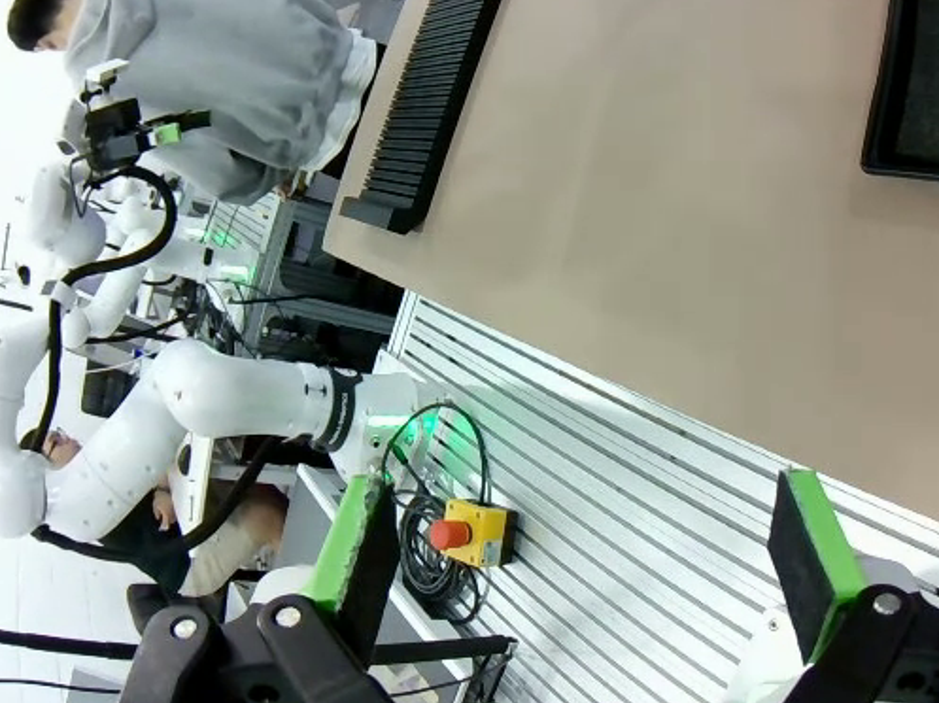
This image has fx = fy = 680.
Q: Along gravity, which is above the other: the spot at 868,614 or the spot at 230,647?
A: The spot at 230,647
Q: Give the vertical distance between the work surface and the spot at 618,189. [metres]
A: 0.000 meters
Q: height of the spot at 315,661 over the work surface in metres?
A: 0.390 meters
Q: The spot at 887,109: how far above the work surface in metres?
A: 0.025 meters
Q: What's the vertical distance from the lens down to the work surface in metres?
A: 0.431 meters
